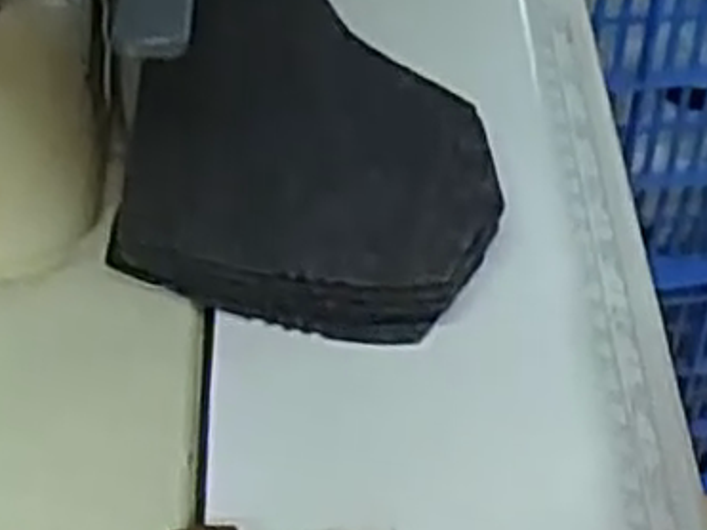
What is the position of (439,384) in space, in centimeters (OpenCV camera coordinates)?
(2.2, 3.0, 33.8)

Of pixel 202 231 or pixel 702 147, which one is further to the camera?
pixel 702 147

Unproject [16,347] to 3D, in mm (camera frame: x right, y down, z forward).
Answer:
(-82, 20, 351)

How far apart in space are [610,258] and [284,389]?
10.4cm

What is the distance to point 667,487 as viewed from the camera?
1.083 ft

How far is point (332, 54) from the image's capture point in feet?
1.279

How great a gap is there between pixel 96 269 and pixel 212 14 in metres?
0.083

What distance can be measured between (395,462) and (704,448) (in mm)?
801

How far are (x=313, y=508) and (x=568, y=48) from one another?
19.3cm

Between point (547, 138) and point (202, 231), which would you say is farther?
point (547, 138)

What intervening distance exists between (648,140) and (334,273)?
0.521 meters

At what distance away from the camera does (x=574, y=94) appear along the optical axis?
16.57 inches

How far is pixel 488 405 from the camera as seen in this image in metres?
0.335

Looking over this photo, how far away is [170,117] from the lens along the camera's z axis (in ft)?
1.219

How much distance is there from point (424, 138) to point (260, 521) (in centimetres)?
11.4

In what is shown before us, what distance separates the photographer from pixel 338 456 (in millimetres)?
323

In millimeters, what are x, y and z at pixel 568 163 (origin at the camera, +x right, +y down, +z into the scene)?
(64, -30, 398)

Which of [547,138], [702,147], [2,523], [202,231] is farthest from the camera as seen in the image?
[702,147]

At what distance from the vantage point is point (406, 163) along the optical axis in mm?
363

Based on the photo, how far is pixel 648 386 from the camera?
352mm

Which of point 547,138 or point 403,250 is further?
point 547,138

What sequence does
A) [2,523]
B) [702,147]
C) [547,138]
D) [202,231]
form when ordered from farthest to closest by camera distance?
[702,147], [547,138], [202,231], [2,523]

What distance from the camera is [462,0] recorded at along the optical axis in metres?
0.431
